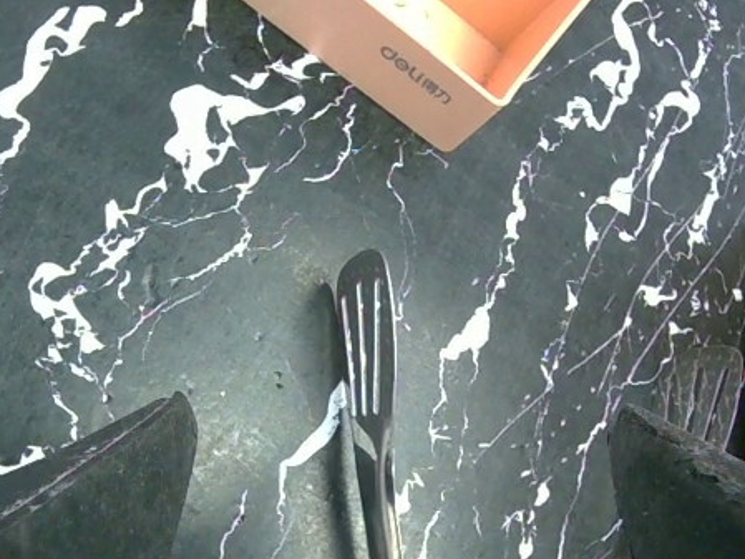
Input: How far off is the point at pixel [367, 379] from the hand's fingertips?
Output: approximately 11.0 centimetres
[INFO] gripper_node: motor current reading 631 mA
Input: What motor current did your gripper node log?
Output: My gripper node logged a motor current of 631 mA.
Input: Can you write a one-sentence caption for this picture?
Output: A dark slotted utensil lies on a black marble-patterned surface near an open box.
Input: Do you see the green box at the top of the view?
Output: There is a box at the top, but it is orange-pink rather than green.
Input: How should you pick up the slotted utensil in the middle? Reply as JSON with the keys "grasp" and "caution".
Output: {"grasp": "close the jaws across the narrow handle", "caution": "keep the fingertips from pressing hard into the surface, as the utensil lies low"}
